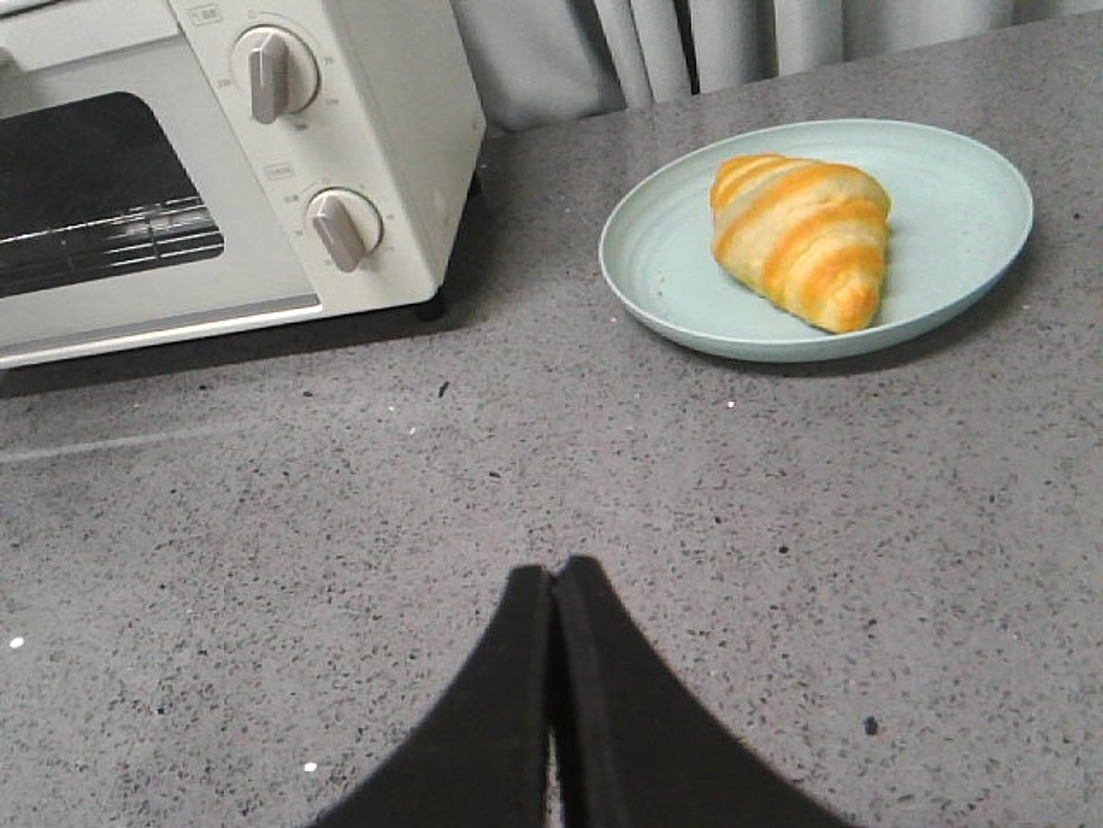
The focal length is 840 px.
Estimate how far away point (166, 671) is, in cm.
32.5
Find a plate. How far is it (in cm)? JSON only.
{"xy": [962, 206], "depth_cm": 42.1}
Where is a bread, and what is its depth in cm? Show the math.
Pixel: (798, 223)
Opposite edges: (713, 229), (884, 255)
Size in the image = sqrt((884 - 713)^2 + (255 - 229)^2) = 173 px
Actual size ≈ 8.1 cm
Distance = focal length * actual size / size in the image = 840 * 8.1 / 173 = 39.3 cm
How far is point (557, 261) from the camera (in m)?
0.494
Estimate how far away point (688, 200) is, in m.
0.493
